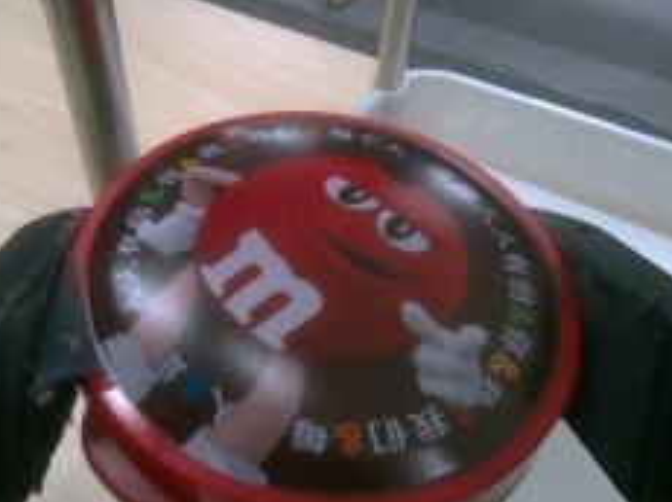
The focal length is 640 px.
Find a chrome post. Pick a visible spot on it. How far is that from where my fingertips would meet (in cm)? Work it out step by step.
Where the fingertips would meet: at (294, 240), depth ≈ 11.2 cm
Chrome post: at (77, 16), depth ≈ 10.9 cm
Ahead = object depth - fingertip depth = 10.9 - 11.2 = -0.3 cm
Right of the fingertips ≈ -3.7 cm
Down from the fingertips ≈ -3.9 cm
Straight-line distance = √(ahead² + right² + down²) = √((-0.3)² + (-3.7)² + (-3.9)²) = 5.4 cm
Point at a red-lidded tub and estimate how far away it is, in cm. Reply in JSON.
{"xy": [328, 304], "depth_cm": 7.7}
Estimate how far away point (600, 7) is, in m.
1.667
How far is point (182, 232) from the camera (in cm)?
8.5
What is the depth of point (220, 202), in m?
0.088
